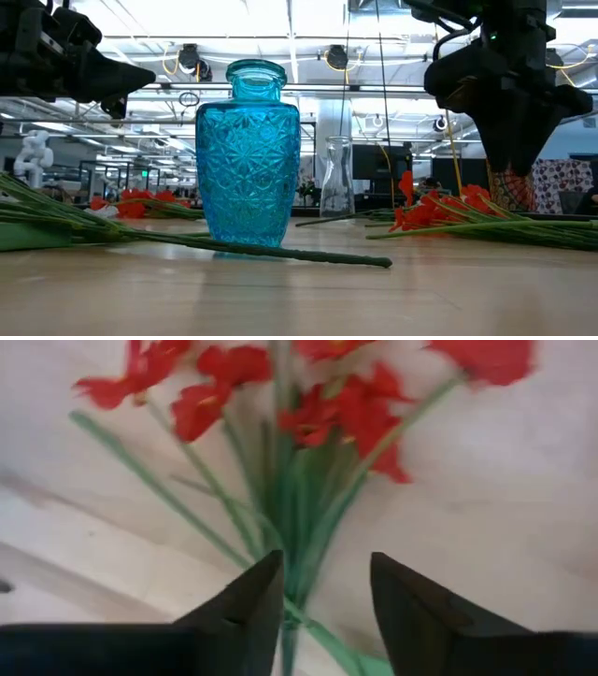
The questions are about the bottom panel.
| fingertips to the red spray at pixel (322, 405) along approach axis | 0.049 m |
